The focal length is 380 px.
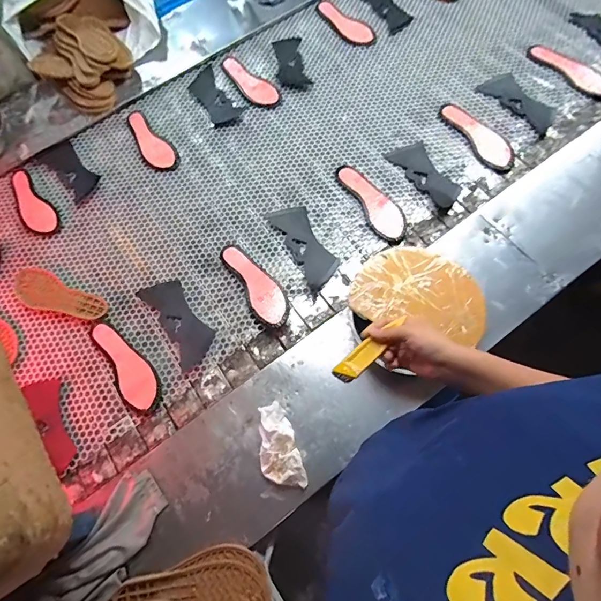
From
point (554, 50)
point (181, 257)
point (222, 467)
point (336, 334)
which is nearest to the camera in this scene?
point (222, 467)

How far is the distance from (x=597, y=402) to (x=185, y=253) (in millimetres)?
798

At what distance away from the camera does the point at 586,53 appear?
0.99 metres

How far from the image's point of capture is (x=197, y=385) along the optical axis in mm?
776

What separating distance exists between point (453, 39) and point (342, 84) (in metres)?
0.34

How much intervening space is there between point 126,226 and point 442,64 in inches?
36.82

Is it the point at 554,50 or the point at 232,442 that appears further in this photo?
the point at 554,50

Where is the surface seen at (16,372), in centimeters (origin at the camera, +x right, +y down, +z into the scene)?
(-59.8, 15.0, 80.2)

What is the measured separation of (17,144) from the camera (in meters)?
1.00

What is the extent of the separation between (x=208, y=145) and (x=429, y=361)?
0.81 metres

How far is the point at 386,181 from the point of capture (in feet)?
2.99

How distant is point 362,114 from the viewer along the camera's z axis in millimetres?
1000

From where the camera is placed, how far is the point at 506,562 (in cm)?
20.5

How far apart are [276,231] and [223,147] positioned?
11.79 inches

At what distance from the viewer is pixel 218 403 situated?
737 mm

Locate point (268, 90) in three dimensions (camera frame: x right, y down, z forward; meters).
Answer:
(-0.087, -0.571, 1.035)

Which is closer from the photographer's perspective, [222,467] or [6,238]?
[222,467]

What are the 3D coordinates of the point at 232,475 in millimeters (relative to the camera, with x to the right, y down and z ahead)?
(-122, 314, 683)

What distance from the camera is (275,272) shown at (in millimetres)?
846

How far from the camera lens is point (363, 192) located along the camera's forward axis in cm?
89.5

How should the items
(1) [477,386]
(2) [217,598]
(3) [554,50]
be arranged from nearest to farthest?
(1) [477,386]
(2) [217,598]
(3) [554,50]

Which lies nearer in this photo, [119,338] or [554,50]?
[119,338]

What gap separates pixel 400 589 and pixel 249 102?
1.09m
